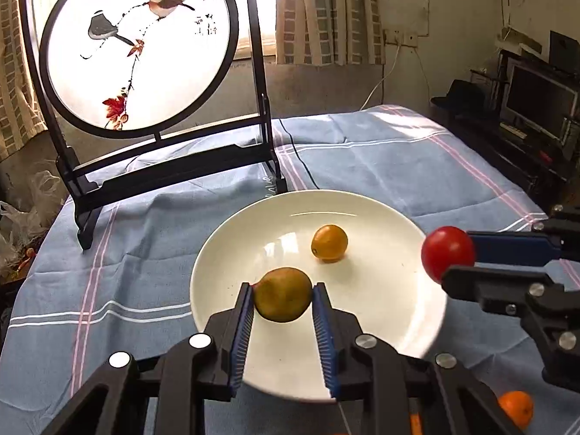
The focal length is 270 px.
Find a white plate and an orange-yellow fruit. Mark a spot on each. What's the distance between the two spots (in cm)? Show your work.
White plate: pixel (380, 281), depth ≈ 26.4 cm
Orange-yellow fruit: pixel (330, 240), depth ≈ 27.5 cm
Gap across the image ≈ 7.0 cm
Depth gap = 27.5 − 26.4 = 1.1 cm
Distance = √(gap across the image² + depth gap²) = √(7.0² + 1.1²) = 7.1 cm
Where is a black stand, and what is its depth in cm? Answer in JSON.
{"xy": [89, 196], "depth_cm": 37.5}
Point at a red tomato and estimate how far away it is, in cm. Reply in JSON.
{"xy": [448, 246], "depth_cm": 10.9}
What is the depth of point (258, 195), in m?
0.41
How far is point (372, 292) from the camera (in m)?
0.26
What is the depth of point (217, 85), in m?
0.35
